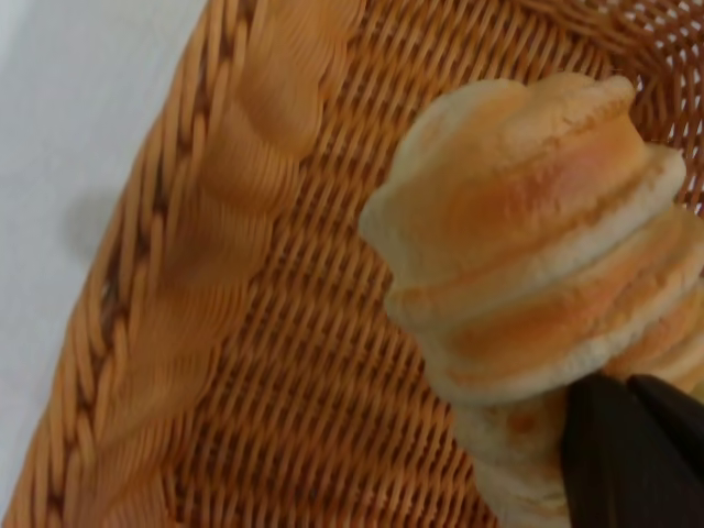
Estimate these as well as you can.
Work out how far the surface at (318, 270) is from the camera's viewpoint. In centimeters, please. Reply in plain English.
The range from the camera to the surface at (318, 270) is 25.4 cm.
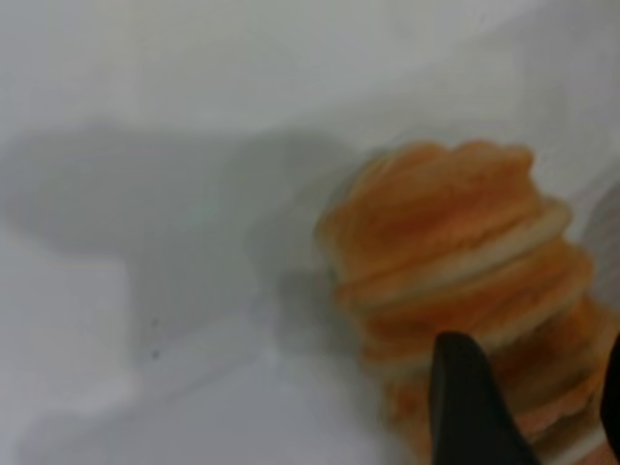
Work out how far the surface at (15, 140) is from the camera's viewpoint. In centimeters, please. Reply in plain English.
The range from the camera to the surface at (15, 140) is 17.2 cm.
